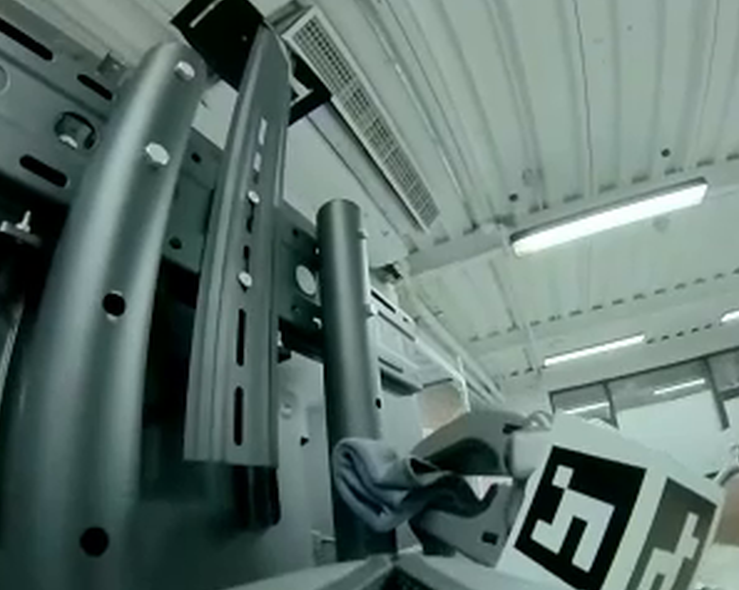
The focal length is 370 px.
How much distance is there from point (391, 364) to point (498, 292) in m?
3.01

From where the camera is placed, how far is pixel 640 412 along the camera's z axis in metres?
4.02

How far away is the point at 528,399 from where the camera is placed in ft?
15.67

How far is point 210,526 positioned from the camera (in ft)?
0.71

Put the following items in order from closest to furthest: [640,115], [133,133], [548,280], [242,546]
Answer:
[133,133], [242,546], [640,115], [548,280]

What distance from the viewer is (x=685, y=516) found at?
9.8 centimetres

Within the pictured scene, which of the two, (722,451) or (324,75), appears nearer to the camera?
(324,75)

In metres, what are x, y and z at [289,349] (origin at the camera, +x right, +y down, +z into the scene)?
(-0.073, 0.049, 0.336)

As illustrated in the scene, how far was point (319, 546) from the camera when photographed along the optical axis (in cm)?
30.1

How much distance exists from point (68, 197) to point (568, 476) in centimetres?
28.8

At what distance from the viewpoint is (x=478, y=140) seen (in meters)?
1.94

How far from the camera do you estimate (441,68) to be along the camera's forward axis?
5.273ft

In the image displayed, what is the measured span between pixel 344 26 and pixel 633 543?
1801mm

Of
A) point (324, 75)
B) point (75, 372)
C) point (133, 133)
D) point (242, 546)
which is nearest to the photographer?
point (75, 372)

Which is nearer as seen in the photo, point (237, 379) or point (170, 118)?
point (170, 118)

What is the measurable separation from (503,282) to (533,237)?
113.8 centimetres

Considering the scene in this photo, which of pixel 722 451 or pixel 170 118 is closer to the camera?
pixel 170 118

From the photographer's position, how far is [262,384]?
0.26 meters

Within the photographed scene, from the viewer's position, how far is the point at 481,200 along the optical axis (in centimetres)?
231.1

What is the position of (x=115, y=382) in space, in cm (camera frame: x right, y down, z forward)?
(-9.8, 3.0, 12.7)

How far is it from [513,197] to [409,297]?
3.186 feet

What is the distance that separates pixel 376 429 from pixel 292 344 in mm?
112

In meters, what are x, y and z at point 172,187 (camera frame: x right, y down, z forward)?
(-0.108, -0.062, 0.199)
